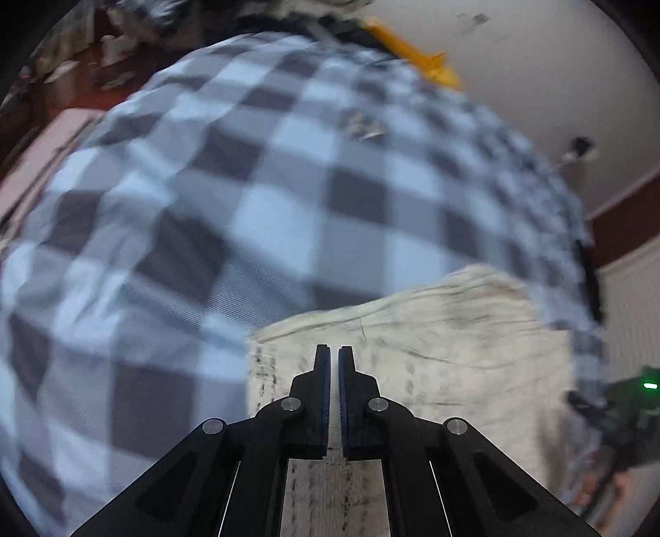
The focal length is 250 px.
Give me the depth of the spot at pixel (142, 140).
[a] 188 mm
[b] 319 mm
[a] 188 mm
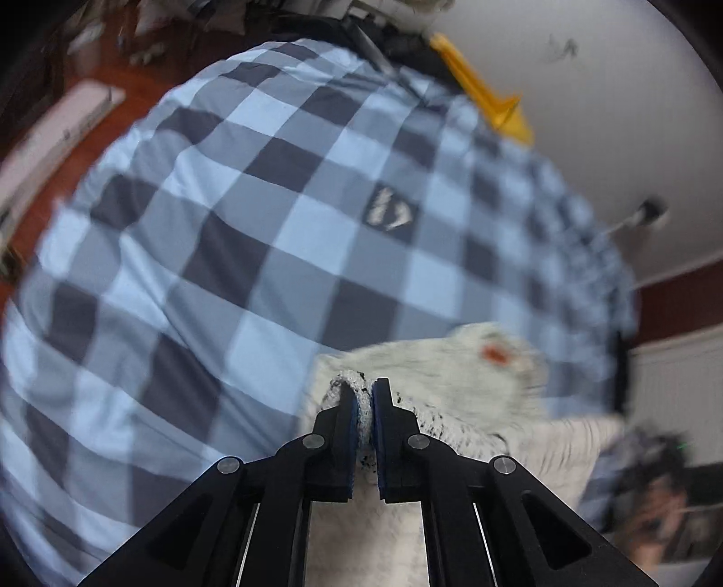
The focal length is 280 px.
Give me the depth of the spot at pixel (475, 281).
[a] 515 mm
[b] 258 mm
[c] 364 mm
[c] 364 mm
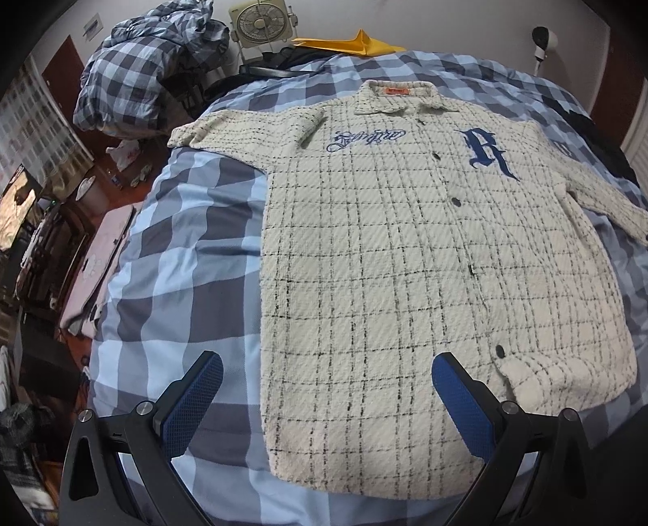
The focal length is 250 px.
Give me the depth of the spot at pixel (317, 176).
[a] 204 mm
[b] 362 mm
[b] 362 mm
